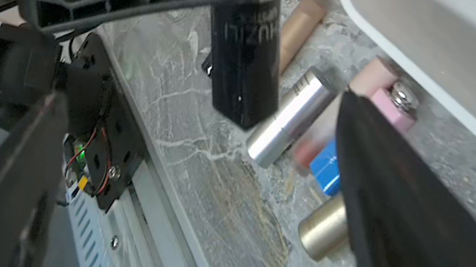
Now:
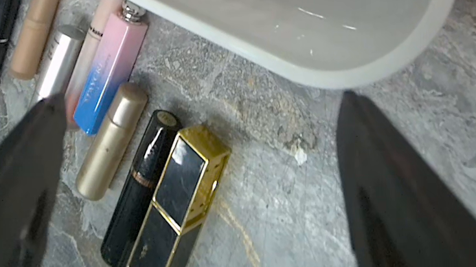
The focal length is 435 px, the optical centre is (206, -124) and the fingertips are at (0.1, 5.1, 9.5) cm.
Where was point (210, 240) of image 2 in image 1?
out of view
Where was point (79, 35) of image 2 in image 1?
[330, 87]
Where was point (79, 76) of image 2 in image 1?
[324, 129]
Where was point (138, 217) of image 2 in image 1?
out of view
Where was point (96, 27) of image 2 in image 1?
[356, 89]
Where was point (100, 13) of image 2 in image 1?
[363, 77]
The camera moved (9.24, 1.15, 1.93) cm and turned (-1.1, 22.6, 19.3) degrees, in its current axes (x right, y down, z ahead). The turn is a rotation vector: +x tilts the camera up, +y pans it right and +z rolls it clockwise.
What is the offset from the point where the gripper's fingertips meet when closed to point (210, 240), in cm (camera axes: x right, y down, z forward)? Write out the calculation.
In image 1: out of view, so can't triangulate
Depth ≈ 23.1 cm
Right of the camera ≈ 0.3 cm
Down from the camera ≈ 18.1 cm
From the fingertips = (right, down, depth) - fingertips = (0.3, 18.1, 23.1) - (0.1, 5.1, 9.5) = (0.2, 13.0, 13.6) cm
Between the fingers? no
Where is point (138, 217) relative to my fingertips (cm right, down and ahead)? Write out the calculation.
In image 1: out of view, so can't triangulate
Depth ≈ 24.2 cm
Right of the camera ≈ -3.8 cm
Down from the camera ≈ 17.8 cm
From the fingertips = (right, down, depth) - fingertips = (-3.8, 17.8, 24.2) - (0.1, 5.1, 9.5) = (-3.9, 12.7, 14.7) cm
Between the fingers? no
